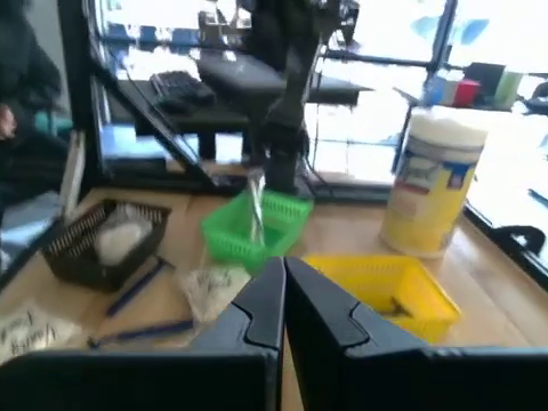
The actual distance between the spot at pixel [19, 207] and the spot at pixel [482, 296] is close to 1460 millimeters.
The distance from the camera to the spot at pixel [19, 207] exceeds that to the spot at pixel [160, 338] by 923 millimeters.
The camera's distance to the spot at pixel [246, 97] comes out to 967 millimeters.
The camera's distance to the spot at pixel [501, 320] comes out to 474 millimeters.
